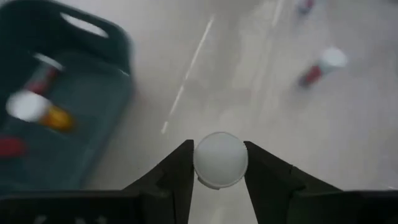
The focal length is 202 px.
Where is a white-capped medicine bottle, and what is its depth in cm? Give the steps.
Position in the image: (220, 159)
Edges: (214, 132), (227, 187)
Size in the image = sqrt((227 - 214)^2 + (187 - 132)^2) = 57 px
Physical size ≈ 2.5 cm
Depth = focal length * physical size / size in the image = 202 * 2.5 / 57 = 8.9 cm
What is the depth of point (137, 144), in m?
0.244
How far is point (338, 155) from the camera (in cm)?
25.9
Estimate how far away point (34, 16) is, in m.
0.214
